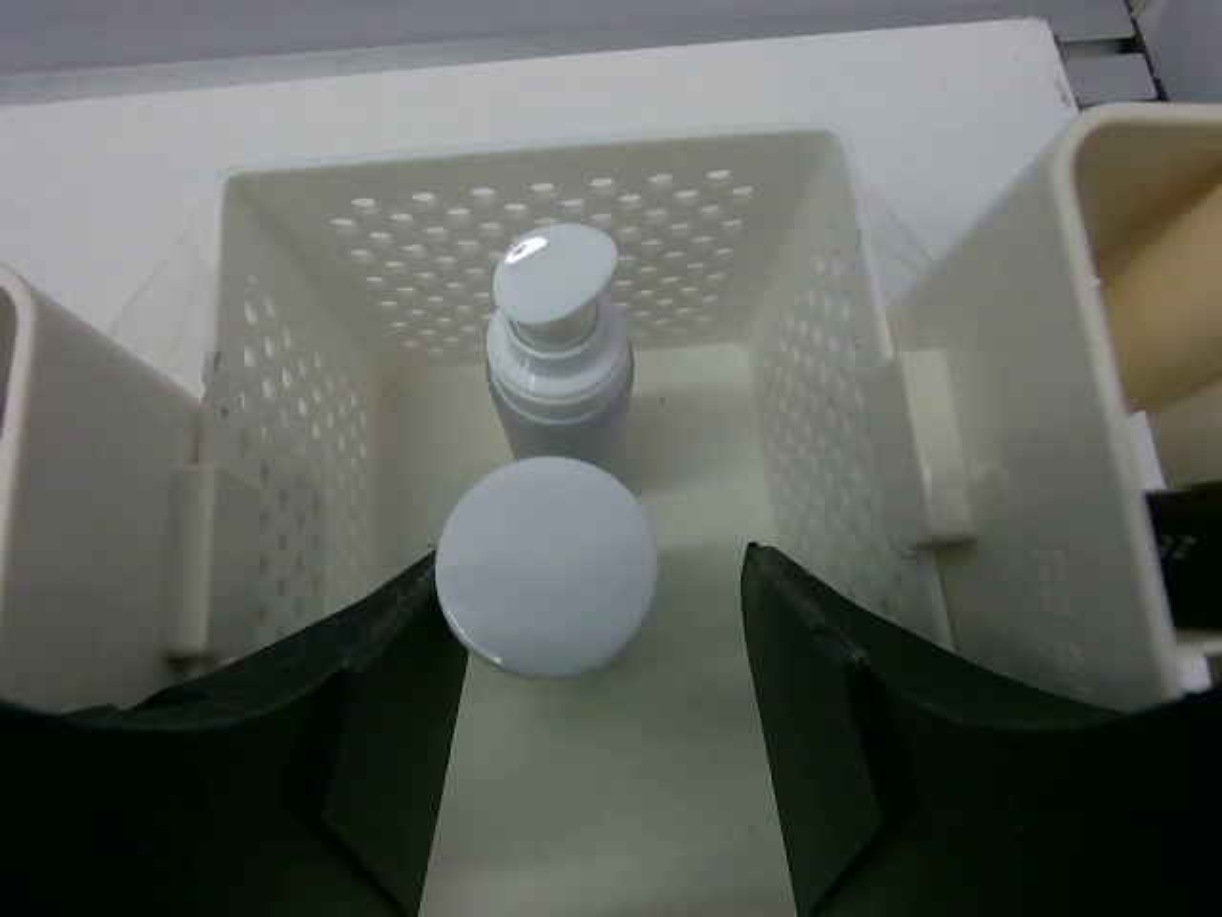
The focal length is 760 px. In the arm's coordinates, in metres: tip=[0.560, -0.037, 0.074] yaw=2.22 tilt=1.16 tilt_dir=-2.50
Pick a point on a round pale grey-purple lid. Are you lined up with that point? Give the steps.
Round pale grey-purple lid: pixel (548, 564)
Going straight down, the gripper lands at: (605, 560)
Error right in the image ≈ -0.007 m
Error up in the image ≈ -0.008 m
Image right, in the arm's axes = (cos(yaw), sin(yaw)) = (cos(2.22), sin(2.22)) = (-0.605, 0.797)
Image up, in the arm's axes = (-sin(yaw), cos(yaw)) = (-0.797, -0.605)
Move = error right × image right + error up × image up = -0.007 × (-0.605, 0.797) + (-0.008) × (-0.797, -0.605) = (0.011, -0.001) m
Goal = tip + move = (0.560, -0.037) + (0.011, -0.001) = (0.571, -0.038) m
Distance to move = √(0.011² + (-0.001)²) = 0.011 m
Lined up (within 0.02 m)? 0.011 < 0.02, so yes
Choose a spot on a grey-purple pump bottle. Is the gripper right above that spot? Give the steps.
Grey-purple pump bottle: pixel (558, 344)
Going straight down, the gripper lands at: (605, 560)
Error right in the image ≈ -0.008 m
Error up in the image ≈ 0.031 m
Image right, in the arm's axes = (cos(yaw), sin(yaw)) = (cos(2.22), sin(2.22)) = (-0.605, 0.797)
Image up, in the arm's axes = (-sin(yaw), cos(yaw)) = (-0.797, -0.605)
Move = error right × image right + error up × image up = -0.008 × (-0.605, 0.797) + 0.031 × (-0.797, -0.605) = (-0.020, -0.025) m
Goal = tip + move = (0.560, -0.037) + (-0.020, -0.025) = (0.540, -0.062) m
Distance to move = √((-0.020)² + (-0.025)²) = 0.032 m
Lined up (within 0.02 m)? 0.032 ≥ 0.02, so no
